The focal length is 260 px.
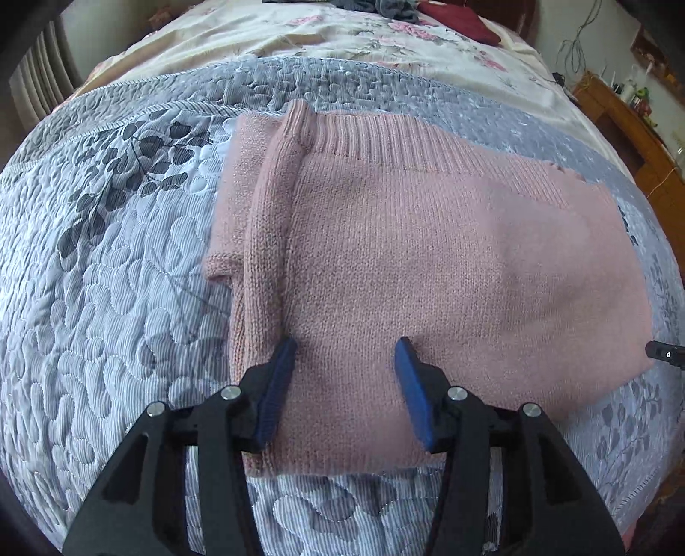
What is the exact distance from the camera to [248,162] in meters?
0.156

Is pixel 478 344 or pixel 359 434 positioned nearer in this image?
pixel 359 434

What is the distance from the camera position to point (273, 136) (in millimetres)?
174

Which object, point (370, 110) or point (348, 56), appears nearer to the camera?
point (370, 110)

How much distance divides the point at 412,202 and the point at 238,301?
0.379 ft

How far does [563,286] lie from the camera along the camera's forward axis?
144 millimetres

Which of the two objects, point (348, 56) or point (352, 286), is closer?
point (352, 286)

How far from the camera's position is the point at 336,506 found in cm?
9.1

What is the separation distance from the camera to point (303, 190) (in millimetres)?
143

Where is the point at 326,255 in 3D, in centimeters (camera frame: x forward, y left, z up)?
(13.0, 0.9, 1.3)

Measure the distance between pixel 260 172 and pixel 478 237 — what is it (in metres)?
0.137

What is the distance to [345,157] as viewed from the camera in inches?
6.49

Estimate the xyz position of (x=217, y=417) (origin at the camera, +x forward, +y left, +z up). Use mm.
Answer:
(64, 38, -40)

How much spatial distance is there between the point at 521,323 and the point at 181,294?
19.7cm

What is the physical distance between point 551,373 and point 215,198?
25.2 centimetres

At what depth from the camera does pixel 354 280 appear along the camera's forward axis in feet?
0.421

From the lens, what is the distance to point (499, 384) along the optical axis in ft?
0.378

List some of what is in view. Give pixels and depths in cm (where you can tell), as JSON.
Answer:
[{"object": "floral cream sheet", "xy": [299, 39]}, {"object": "grey quilted bedspread", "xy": [107, 300]}, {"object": "pink knitted sweater", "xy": [428, 257], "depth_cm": 13.8}]
